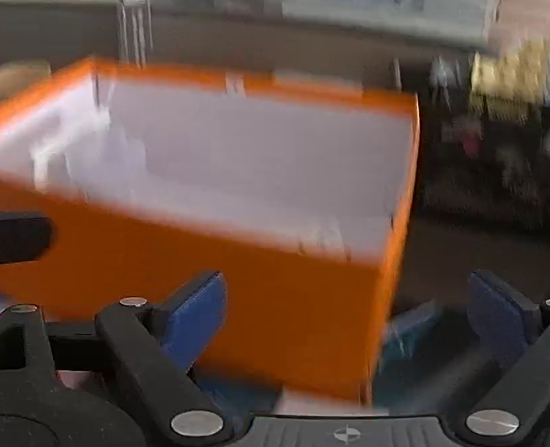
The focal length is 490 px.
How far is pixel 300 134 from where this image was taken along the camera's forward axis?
379mm

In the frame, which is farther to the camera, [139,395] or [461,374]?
[461,374]

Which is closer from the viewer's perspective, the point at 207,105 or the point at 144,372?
the point at 144,372

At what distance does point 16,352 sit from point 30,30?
629 mm

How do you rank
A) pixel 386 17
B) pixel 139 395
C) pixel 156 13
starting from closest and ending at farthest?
1. pixel 139 395
2. pixel 386 17
3. pixel 156 13

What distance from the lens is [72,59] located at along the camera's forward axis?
1.868 feet

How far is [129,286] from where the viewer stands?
24.0cm

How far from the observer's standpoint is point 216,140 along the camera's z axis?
0.405 metres

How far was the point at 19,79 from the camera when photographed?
43.6 cm

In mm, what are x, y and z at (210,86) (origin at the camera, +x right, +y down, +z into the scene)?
(-52, -106, 382)

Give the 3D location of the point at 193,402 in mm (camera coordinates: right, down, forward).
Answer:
(-12, 25, 66)

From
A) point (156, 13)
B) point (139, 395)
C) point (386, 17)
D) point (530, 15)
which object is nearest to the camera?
point (139, 395)

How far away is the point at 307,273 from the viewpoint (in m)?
0.203

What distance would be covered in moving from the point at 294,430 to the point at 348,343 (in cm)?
16.6

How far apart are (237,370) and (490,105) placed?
0.995 feet

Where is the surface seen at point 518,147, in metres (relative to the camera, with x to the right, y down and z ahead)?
(0.188, -0.056, 0.353)

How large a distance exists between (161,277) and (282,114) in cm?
19.0

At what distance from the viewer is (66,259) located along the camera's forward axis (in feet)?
0.812

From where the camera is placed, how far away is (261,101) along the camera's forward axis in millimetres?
375

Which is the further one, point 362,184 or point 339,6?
point 339,6

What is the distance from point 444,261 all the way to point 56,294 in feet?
0.878

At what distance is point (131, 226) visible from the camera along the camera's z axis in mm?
219

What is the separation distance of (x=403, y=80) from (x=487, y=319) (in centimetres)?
32.0
